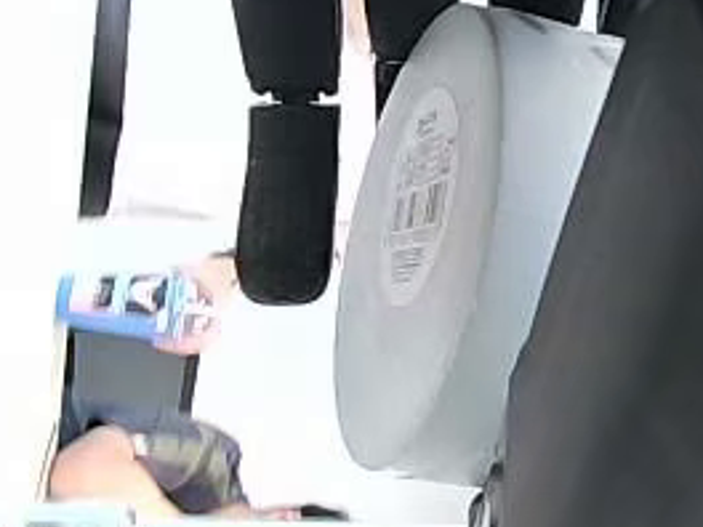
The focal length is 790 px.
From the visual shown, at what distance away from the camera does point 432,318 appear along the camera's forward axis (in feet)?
0.334

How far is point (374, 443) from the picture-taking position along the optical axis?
113 millimetres

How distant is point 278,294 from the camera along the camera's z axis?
153 millimetres

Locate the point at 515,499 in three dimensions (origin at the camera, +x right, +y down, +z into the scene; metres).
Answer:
(0.015, 0.021, 0.073)

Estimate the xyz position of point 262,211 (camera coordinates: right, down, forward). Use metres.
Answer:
(-0.016, -0.010, 0.149)

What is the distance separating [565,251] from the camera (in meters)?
0.065

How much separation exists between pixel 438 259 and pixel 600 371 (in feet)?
0.141

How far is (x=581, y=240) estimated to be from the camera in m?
0.063

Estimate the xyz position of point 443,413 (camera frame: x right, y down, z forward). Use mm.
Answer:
(11, 18, 99)

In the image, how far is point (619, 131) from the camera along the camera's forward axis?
5.8 centimetres

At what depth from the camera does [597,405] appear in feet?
0.198

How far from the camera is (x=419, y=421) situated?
0.330 feet

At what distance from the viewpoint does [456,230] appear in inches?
3.83
